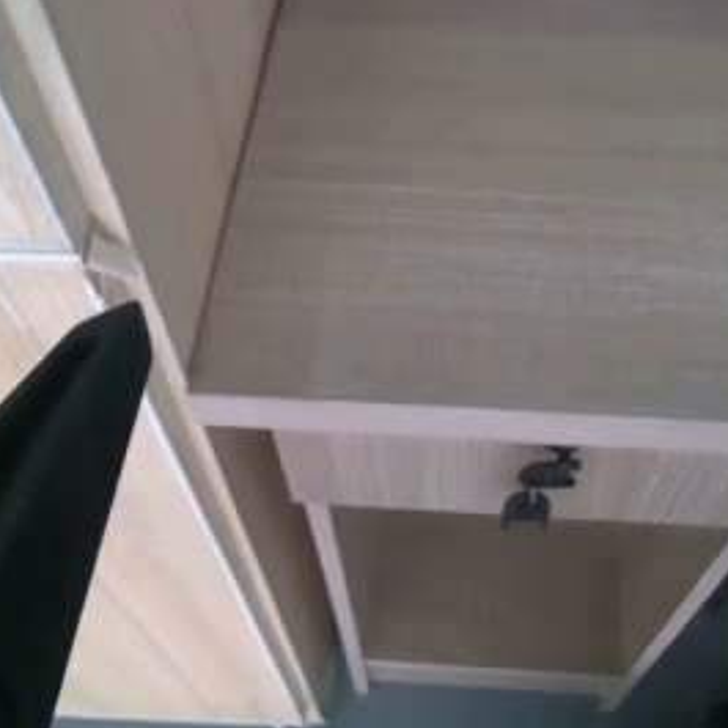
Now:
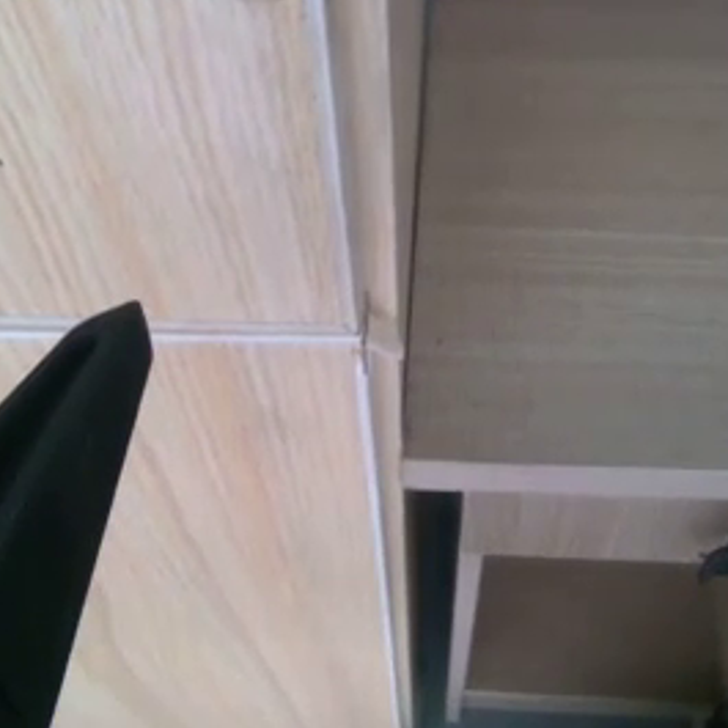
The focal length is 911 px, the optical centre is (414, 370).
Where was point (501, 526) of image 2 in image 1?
[319, 468]
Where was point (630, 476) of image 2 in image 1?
[408, 413]
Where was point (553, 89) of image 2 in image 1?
[392, 54]
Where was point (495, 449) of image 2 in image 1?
[279, 384]
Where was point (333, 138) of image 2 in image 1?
out of view
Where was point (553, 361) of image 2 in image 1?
[348, 305]
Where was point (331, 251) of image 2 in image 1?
[19, 164]
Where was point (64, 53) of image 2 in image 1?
out of view
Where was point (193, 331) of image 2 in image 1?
out of view
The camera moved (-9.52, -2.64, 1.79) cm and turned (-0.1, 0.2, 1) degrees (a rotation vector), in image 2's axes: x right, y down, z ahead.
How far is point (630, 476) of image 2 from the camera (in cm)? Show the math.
In image 1: (408, 413)
Lens distortion: small
Without the rotation = (408, 413) rotated by (0.1, -0.2, -1) degrees = (406, 412)
Shift in x = 406 - 630 = -224 px
Pixels from centre = 406 - 414 = -8 px
Depth = (focal length × move right - pixels from centre × move ahead) / shift = (911 × (-9.52) - (-8) × 1.79) / (-224) = (-8672.72 - (-14.32)) / (-224) = -8658.4 / (-224) = 38.7 cm
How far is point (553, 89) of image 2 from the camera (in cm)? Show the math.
In image 1: (392, 54)
Lens distortion: small
Without the rotation = (392, 54) rotated by (0.1, -0.2, -1) degrees = (383, 53)
Shift in x = 383 - 553 = -170 px
Pixels from centre = 383 - 414 = -31 px
Depth = (focal length × move right - pixels from centre × move ahead) / shift = (911 × (-9.52) - (-31) × 1.79) / (-170) = (-8672.72 - (-55.49)) / (-170) = -8617.23 / (-170) = 50.7 cm
